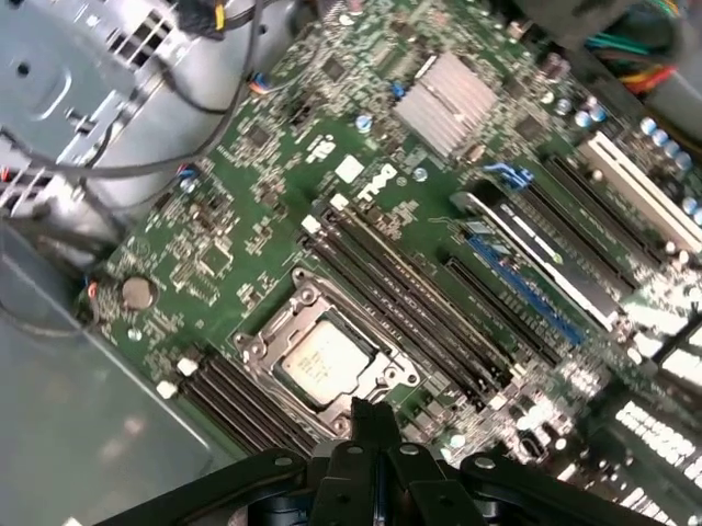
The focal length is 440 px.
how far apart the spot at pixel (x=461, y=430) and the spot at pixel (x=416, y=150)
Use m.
0.177 metres

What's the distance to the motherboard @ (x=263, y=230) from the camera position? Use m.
0.271 metres

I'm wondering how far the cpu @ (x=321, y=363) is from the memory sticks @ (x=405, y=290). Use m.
0.068 metres

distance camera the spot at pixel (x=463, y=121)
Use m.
0.249 metres

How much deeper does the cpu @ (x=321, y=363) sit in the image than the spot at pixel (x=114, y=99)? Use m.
0.081 metres

